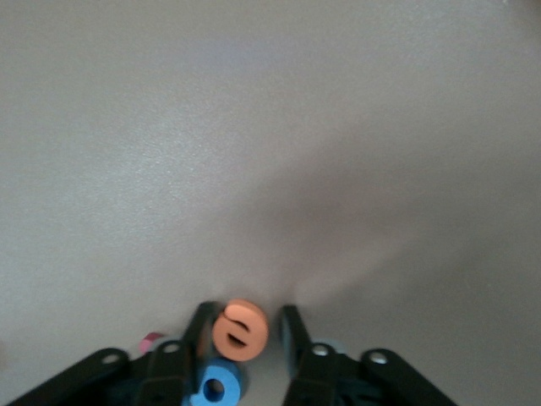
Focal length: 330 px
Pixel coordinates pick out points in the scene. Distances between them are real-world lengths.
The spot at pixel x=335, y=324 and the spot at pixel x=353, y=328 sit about 1cm from each other.
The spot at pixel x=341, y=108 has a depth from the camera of 15cm.
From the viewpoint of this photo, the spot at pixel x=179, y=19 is 15cm away.
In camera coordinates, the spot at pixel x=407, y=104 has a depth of 15cm.
